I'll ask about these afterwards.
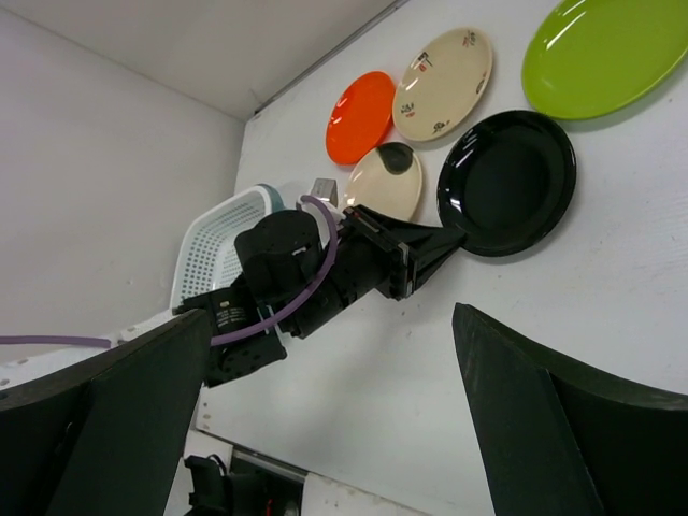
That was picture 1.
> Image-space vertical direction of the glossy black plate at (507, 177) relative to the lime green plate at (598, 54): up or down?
Down.
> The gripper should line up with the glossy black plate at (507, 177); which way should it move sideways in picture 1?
Right.
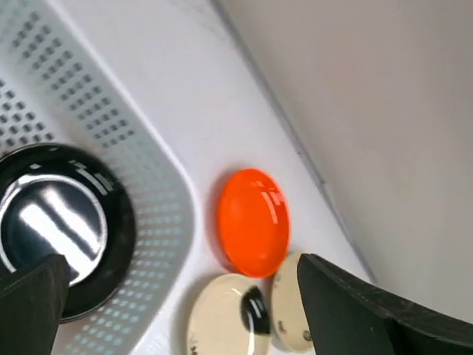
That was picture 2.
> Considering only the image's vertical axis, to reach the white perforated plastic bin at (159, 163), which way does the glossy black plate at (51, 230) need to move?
Up.
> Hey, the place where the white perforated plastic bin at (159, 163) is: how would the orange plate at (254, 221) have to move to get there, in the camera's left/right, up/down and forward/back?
116 millimetres to the left; 55 millimetres up; 180 millimetres back.
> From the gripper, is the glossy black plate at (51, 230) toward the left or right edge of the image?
Left.
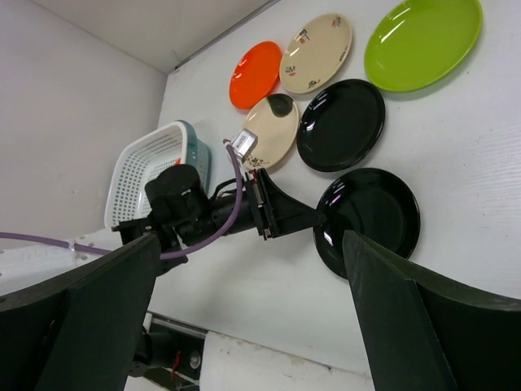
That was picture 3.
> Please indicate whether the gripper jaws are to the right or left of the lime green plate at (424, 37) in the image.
Left.
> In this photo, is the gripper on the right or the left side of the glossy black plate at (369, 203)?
Left.
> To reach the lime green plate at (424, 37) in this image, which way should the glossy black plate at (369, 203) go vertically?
Up.
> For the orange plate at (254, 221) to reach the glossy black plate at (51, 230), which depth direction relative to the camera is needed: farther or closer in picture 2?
Closer.
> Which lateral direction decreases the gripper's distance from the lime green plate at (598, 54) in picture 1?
Right.
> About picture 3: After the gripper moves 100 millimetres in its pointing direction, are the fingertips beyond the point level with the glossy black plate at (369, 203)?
No.
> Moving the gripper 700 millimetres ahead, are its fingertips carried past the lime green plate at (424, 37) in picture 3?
Yes.
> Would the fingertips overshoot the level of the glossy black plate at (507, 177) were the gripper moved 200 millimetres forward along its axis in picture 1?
No.
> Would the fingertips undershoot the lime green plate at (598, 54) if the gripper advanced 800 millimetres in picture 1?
No.
